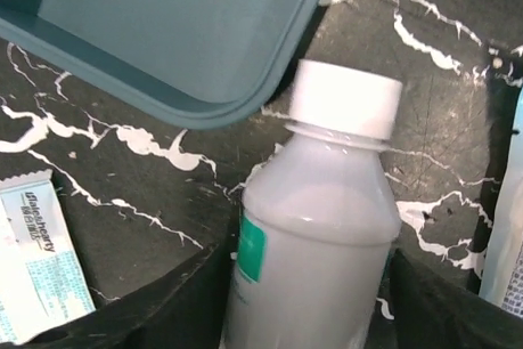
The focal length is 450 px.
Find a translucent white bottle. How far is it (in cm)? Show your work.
Pixel: (321, 186)
Endpoints: (240, 225), (384, 266)
Size in the image = √((384 - 240)² + (266 - 225)²) = 150 px
Real size ≈ 4.0 cm
Distance = focal length · real size / size in the image = 450 · 4.0 / 150 = 12.0 cm
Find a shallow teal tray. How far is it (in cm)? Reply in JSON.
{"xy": [161, 14], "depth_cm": 13.7}
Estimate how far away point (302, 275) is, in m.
0.113
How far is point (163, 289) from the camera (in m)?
0.103
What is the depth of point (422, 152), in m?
0.150
